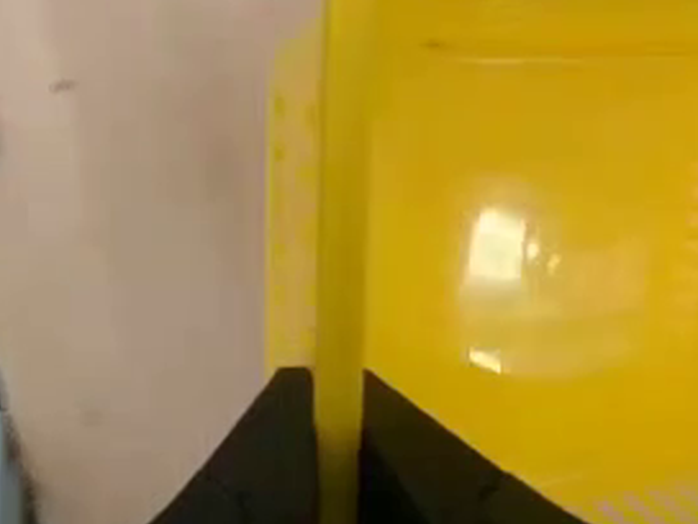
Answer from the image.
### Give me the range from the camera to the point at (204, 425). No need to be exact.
Roughly 0.26 m from the viewpoint.

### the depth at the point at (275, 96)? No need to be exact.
It's roughly 0.23 m from the lens.

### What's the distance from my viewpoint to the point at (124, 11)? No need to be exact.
0.23 m or so.

